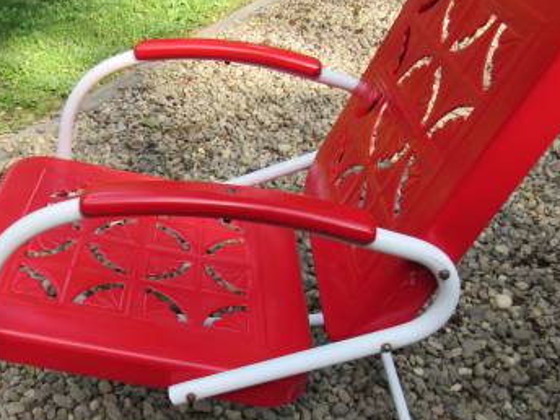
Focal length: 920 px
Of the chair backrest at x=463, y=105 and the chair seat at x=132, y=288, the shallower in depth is the chair backrest.
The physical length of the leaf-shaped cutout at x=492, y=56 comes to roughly 7.9 cm.
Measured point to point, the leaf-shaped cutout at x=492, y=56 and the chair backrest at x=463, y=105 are 6.5 cm apart.
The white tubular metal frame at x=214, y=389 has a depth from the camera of 114.4 cm.
